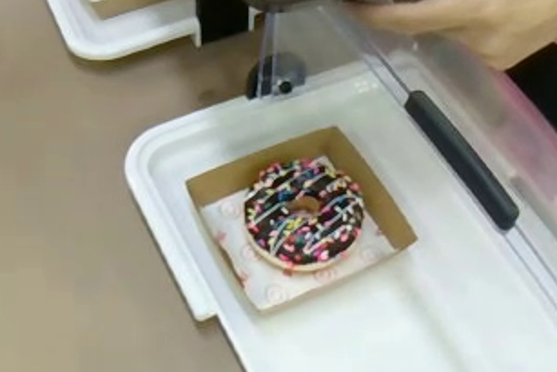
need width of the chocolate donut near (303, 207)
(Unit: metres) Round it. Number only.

0.09

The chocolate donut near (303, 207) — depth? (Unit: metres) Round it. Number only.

0.50

